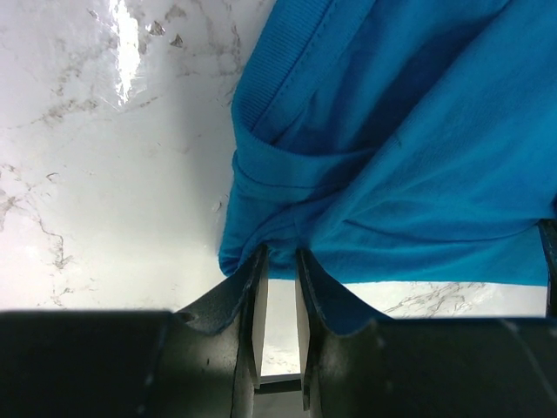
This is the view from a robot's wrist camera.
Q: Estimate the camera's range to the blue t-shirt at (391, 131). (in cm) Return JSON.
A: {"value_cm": 11.5}
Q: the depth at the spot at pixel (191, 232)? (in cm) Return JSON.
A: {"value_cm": 13.9}
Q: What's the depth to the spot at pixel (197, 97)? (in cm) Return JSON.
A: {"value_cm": 10.0}
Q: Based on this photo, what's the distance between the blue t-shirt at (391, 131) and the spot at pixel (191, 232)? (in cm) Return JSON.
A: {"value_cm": 8.6}
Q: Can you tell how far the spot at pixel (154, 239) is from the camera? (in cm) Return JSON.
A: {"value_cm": 13.8}
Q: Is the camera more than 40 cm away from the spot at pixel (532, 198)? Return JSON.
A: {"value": false}
